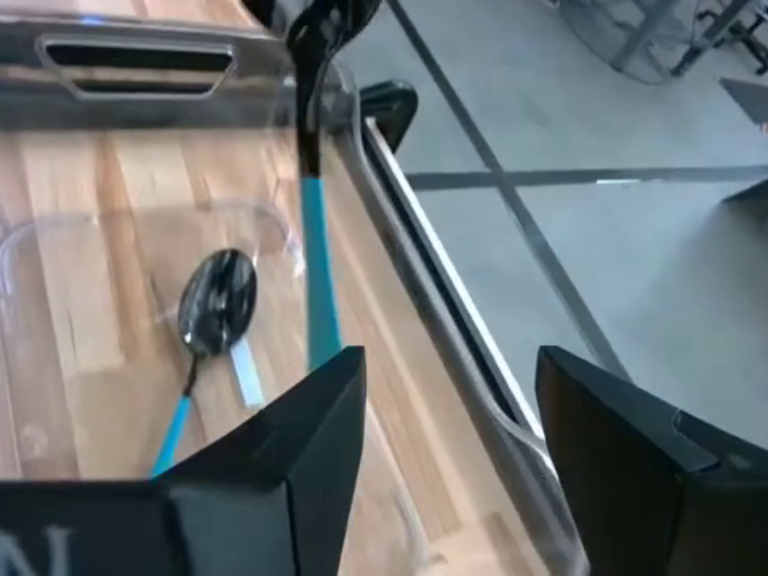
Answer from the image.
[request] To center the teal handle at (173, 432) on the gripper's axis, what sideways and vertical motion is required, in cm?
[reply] left by 11.7 and down by 8.6
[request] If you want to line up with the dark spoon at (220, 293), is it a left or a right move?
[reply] left
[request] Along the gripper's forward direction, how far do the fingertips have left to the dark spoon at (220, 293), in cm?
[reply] 13.6
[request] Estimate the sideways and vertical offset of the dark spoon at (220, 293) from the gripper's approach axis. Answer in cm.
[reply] left by 10.4 and down by 3.7
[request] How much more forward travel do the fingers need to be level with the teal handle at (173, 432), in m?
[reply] 0.094
